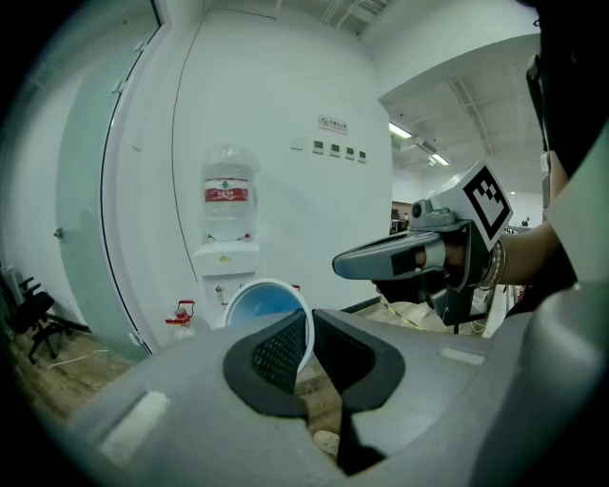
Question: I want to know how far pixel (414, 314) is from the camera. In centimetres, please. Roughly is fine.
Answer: 124cm

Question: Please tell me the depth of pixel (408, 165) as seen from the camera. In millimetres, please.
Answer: 4400mm

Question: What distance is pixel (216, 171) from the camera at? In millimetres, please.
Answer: 513mm

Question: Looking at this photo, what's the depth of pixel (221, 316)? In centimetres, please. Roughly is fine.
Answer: 63cm

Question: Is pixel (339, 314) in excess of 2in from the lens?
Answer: yes

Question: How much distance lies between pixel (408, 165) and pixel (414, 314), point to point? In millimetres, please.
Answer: 5527mm

